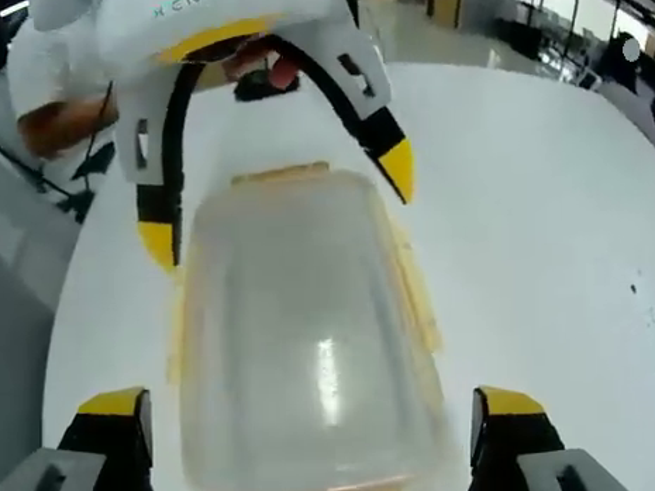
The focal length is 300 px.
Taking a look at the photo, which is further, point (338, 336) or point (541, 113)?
point (541, 113)

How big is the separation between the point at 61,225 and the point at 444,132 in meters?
0.486

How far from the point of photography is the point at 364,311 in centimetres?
19.5

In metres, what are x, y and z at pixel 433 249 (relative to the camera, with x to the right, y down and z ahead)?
(0.085, 0.003, 0.230)

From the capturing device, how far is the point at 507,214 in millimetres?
250

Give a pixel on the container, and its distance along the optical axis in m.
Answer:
[296, 342], 0.184 m

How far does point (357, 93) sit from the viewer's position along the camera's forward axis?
0.121 meters

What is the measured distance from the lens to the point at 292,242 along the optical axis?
0.751 ft

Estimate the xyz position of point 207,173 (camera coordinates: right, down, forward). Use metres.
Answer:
(-0.129, -0.079, 0.300)

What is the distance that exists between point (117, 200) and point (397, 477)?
0.382 m

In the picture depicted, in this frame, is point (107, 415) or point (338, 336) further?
point (338, 336)

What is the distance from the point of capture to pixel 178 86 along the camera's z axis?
10.5 centimetres

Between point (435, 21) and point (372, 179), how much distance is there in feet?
16.271

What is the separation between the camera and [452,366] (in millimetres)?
175

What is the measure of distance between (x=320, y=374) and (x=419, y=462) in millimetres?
84

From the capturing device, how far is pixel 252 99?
0.396m

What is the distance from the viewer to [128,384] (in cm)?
16.9

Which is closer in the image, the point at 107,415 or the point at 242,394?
the point at 107,415
